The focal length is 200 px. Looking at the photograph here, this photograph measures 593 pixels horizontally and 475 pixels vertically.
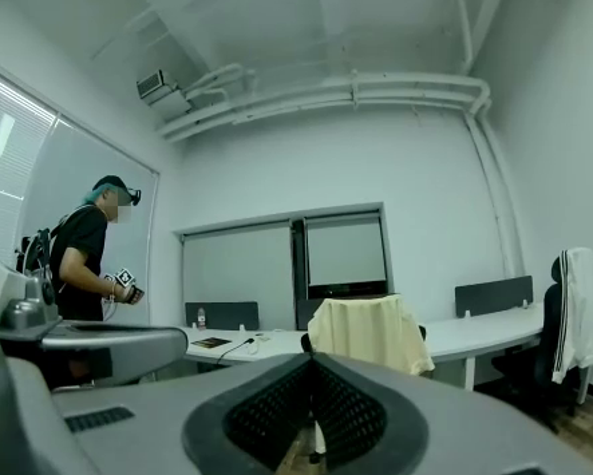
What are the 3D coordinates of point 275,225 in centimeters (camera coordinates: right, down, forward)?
(-20.4, -11.6, 193.2)

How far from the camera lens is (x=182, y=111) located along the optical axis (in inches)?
76.86

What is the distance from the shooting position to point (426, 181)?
60.42 inches

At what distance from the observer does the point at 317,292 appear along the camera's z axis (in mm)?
1756

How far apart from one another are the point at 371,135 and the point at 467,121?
1054 mm

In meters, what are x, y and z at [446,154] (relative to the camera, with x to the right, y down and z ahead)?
(1.366, -0.805, 1.537)

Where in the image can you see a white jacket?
[580, 307]

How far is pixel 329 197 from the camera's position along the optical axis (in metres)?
1.718

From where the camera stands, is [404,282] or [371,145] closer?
[404,282]

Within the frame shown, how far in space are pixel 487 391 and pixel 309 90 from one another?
3097mm

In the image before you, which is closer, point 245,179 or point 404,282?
point 404,282

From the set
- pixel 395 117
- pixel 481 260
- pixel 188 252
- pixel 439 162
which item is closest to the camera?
pixel 481 260

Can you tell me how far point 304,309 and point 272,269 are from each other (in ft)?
1.705

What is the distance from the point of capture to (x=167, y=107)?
1859mm

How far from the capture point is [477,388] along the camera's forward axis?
1033 mm

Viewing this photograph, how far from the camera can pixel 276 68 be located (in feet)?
5.927

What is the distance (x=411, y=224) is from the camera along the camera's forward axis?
1.491 metres

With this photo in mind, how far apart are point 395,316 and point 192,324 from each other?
72.11 inches
